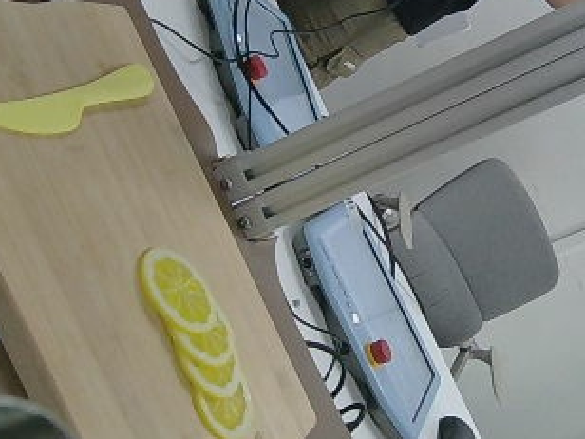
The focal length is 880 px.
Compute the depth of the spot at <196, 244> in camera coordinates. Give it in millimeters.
592 mm

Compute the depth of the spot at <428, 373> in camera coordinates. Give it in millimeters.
1200 mm

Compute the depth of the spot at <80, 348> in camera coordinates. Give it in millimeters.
450 mm

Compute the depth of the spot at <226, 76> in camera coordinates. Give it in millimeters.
1044 mm

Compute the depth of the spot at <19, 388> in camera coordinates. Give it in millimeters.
428 mm

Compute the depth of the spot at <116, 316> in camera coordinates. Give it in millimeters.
486 mm

